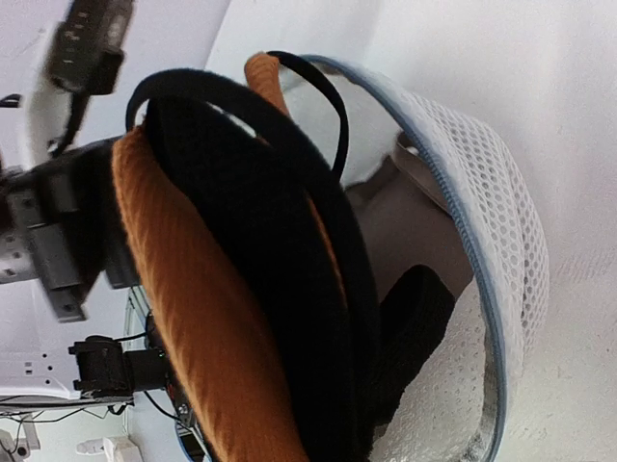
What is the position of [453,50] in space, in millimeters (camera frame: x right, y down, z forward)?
(104, -125, 188)

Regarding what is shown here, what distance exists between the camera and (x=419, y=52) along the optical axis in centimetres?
20.7

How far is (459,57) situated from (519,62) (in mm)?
43

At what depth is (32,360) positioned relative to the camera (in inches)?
11.57

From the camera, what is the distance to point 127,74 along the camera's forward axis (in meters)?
0.416

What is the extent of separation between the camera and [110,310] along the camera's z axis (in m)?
0.566

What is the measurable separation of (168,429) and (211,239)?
57.5cm

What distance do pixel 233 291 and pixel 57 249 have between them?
0.301 feet

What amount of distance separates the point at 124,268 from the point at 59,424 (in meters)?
0.813

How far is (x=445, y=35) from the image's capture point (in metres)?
0.192

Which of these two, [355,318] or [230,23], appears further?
[230,23]

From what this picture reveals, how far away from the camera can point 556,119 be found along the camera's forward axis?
0.460 feet

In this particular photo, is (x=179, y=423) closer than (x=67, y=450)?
Yes

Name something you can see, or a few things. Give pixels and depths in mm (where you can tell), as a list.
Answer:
- orange fabric (184, 290): 55 mm
- mesh (496, 221)

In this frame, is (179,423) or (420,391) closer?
(420,391)

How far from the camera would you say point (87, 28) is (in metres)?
0.100

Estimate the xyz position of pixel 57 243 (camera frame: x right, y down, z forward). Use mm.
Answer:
(-93, 5, 102)

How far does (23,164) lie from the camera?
0.369ft
